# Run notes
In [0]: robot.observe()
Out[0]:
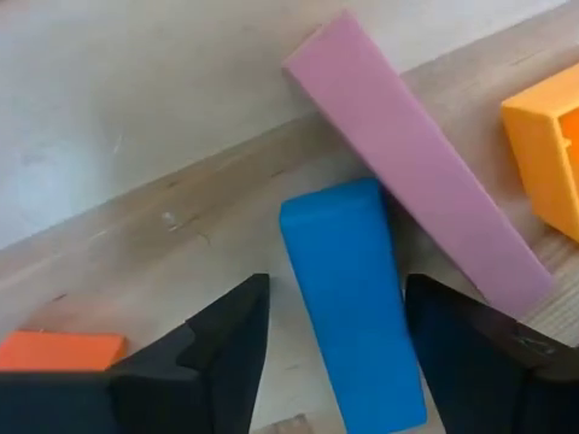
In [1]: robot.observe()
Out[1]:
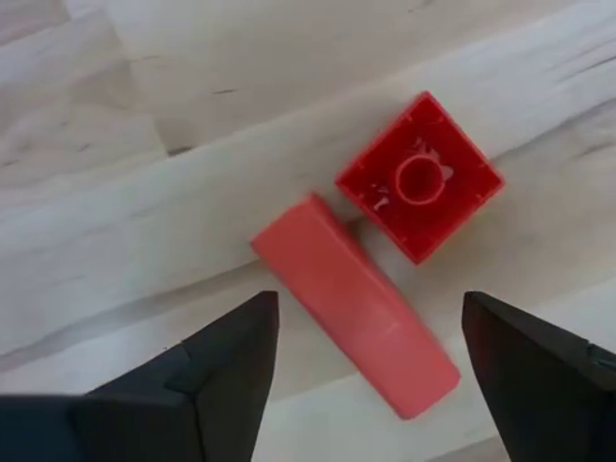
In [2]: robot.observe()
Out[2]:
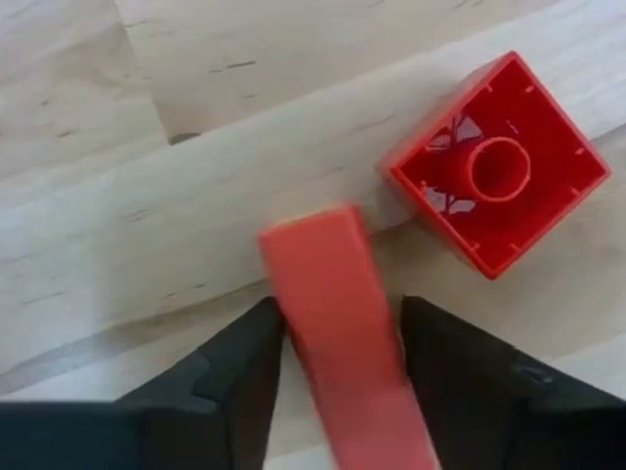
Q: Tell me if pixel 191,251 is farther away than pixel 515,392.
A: Yes
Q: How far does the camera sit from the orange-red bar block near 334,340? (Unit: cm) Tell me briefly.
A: Approximately 8.9 cm.
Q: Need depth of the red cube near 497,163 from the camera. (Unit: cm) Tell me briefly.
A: Maybe 7.8 cm.
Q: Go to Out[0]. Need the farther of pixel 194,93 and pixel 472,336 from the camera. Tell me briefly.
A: That's pixel 194,93.
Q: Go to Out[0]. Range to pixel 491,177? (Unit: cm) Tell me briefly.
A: It's 10.0 cm away.
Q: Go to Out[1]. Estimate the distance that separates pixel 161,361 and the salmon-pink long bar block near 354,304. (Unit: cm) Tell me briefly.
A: Looks like 6.3 cm.
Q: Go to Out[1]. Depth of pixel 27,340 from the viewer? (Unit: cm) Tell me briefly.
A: Depth: 13.9 cm.
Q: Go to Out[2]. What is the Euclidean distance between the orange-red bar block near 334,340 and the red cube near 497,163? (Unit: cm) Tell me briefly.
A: Around 4.7 cm, point to point.
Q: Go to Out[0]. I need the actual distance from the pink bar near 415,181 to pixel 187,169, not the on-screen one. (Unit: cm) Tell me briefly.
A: My estimate is 5.5 cm.
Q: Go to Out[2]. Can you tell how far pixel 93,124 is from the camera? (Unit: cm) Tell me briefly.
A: 9.0 cm.
